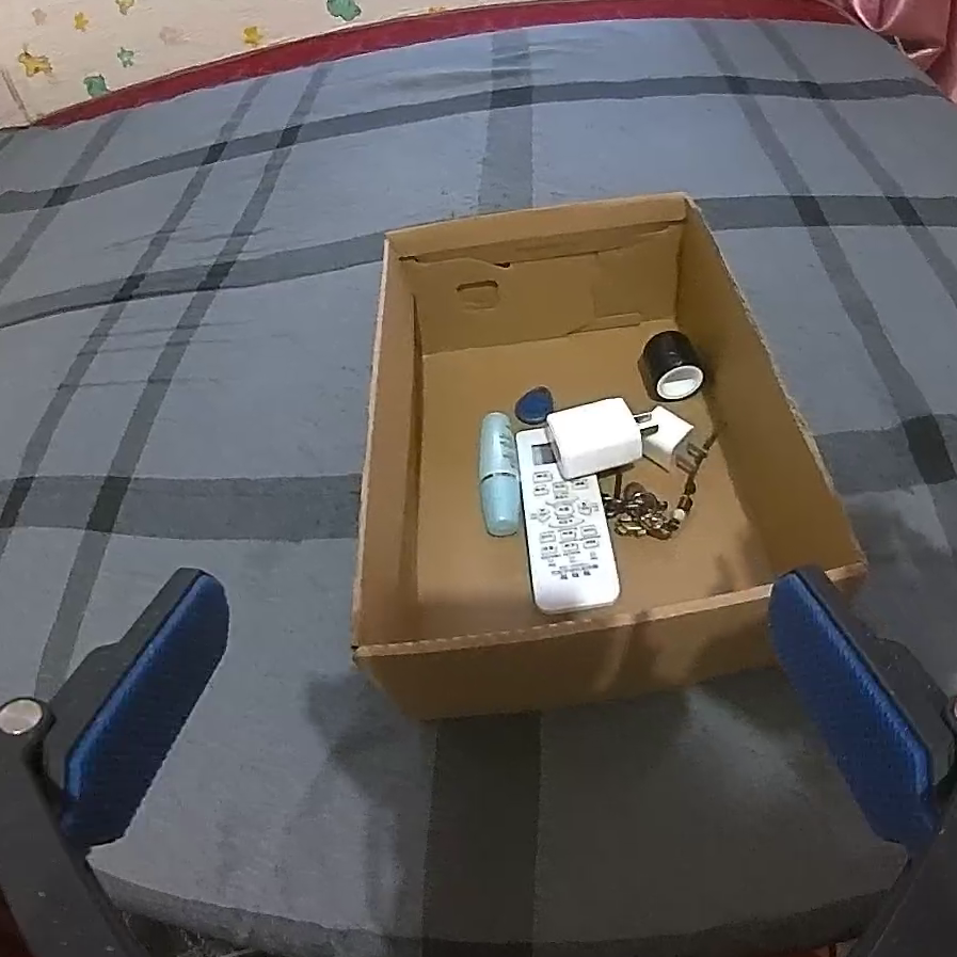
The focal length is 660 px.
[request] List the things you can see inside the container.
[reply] White remote, pale blue tube, white plugs, black roll, beaded string, small blue object
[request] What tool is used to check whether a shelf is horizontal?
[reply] A spirit level
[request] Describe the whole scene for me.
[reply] An open brown cardboard box rests on a grey-blue cloth with a dark checked pattern. A handful of small objects lie inside it, including a white remote control and white plug adapters. Two gripper fingers with blue pads reach in from the lower corners, and a wall with colourful shapes shows at the top left.
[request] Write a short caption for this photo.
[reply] An open cardboard box holding a few small household items sits on a checked grey-blue bedspread.
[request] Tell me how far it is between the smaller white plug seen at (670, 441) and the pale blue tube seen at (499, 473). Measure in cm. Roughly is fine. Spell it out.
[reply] Eleven centimetres
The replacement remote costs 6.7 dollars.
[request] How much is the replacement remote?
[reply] The replacement remote costs 6.7 dollars.
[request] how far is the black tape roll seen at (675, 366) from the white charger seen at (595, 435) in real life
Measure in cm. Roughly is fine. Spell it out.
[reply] Nine centimetres
